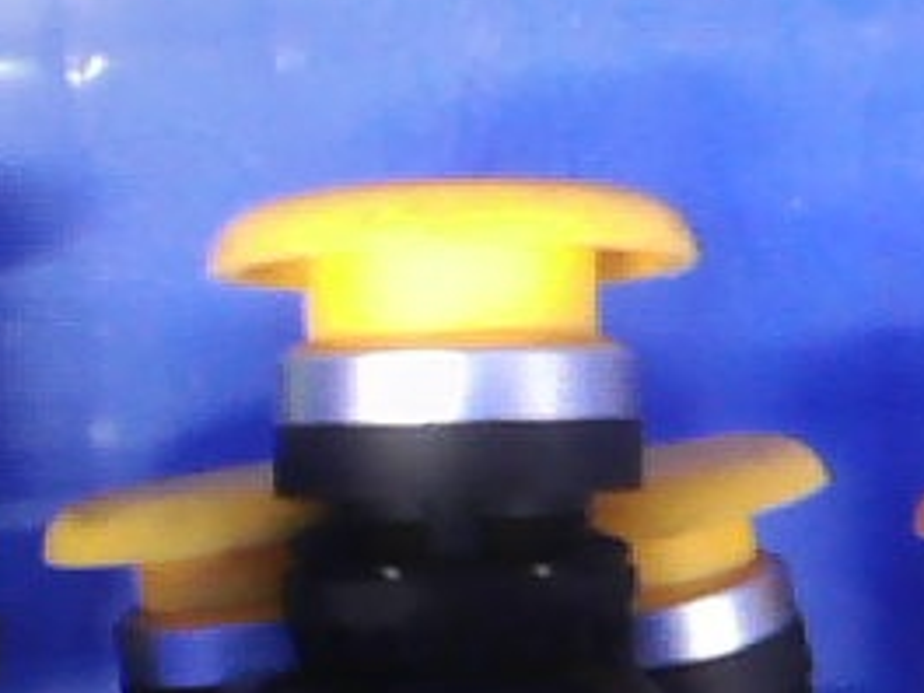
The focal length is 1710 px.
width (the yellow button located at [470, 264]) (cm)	1.2
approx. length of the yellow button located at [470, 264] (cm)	3.8
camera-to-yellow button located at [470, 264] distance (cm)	12.9
